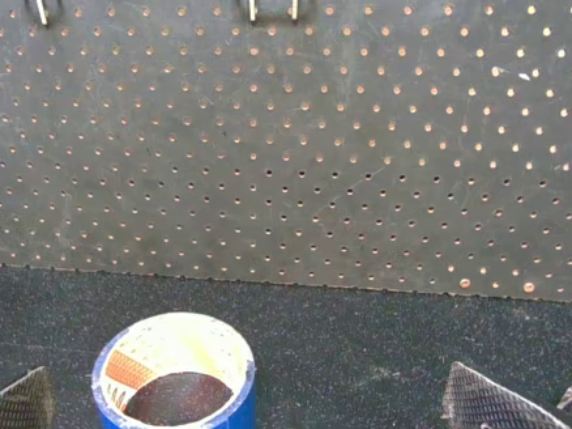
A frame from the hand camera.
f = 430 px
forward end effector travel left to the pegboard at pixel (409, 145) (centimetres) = 23.7
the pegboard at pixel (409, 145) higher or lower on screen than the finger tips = higher
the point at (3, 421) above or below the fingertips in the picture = below
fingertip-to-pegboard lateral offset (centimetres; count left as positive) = -11.3
